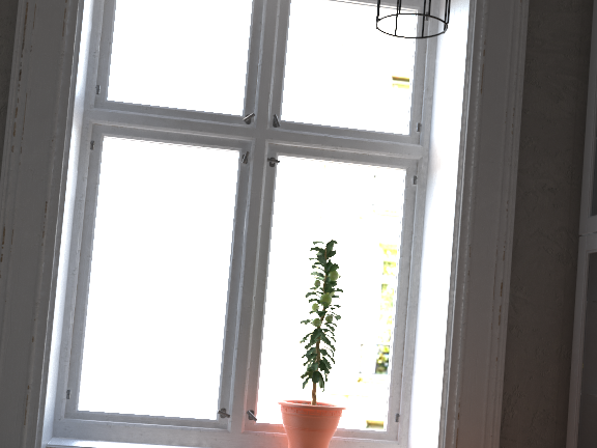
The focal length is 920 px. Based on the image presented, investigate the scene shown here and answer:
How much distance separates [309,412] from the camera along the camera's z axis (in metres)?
3.27

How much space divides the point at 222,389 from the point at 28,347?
81 centimetres

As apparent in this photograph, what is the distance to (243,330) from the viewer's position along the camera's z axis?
3470 mm

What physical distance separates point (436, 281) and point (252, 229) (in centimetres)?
72

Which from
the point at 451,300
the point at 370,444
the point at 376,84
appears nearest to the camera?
the point at 451,300

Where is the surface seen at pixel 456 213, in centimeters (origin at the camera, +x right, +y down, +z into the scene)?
(56, -4, 327)

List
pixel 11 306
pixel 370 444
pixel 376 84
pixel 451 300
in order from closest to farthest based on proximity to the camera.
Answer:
pixel 11 306
pixel 451 300
pixel 370 444
pixel 376 84

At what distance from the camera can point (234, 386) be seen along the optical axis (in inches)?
136

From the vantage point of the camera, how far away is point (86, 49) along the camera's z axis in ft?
11.0

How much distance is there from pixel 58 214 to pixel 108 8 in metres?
0.94

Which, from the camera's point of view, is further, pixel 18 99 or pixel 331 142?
pixel 331 142

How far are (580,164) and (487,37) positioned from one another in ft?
1.87

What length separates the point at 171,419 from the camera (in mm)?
3416

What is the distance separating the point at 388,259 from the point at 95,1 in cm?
422

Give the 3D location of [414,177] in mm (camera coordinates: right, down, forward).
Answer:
(456, -180, 3656)

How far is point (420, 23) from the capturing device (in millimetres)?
3746

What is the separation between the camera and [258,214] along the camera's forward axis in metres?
3.53

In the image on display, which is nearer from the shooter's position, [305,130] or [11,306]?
[11,306]

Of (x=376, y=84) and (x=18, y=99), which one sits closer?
(x=18, y=99)

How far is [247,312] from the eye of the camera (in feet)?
11.4

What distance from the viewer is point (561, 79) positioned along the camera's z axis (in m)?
3.39

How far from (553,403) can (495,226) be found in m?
0.67

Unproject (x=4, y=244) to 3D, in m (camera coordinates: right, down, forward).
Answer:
(-0.96, 0.07, 2.97)
